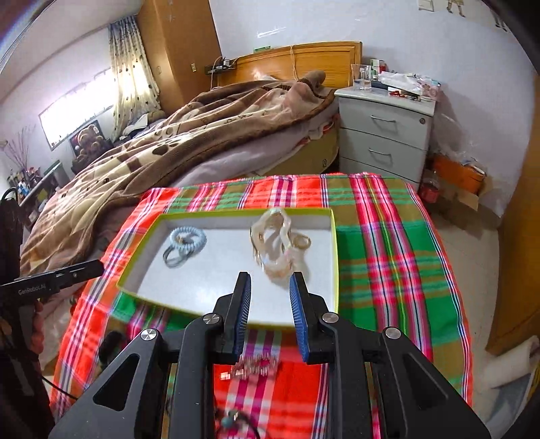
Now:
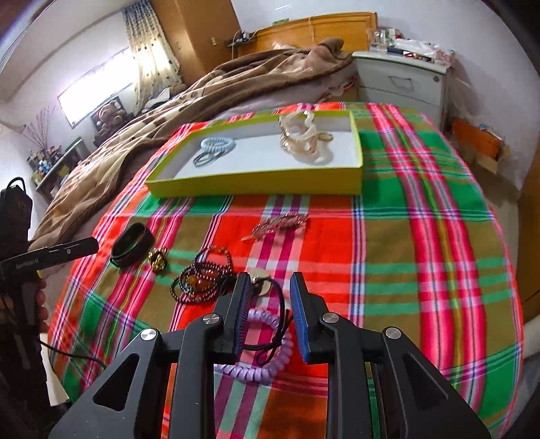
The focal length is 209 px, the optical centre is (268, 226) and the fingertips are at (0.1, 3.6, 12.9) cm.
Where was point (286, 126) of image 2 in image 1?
[260, 229]
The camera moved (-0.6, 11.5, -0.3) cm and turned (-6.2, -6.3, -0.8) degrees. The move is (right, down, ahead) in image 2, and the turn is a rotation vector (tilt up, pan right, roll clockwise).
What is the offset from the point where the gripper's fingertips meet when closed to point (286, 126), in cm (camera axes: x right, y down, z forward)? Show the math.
Match in image 1: (260, 229)
Lens distortion: too large to triangulate
Depth by eye ≈ 23.1 cm
Right of the camera ≈ 2.2 cm
Down from the camera ≈ -12.1 cm
From the fingertips = (right, down, depth) − fingertips = (2.2, -12.1, 23.1) − (0.1, 3.6, 12.9) = (2.1, -15.7, 10.2) cm
If I closed now, would that point be between the fingertips? no
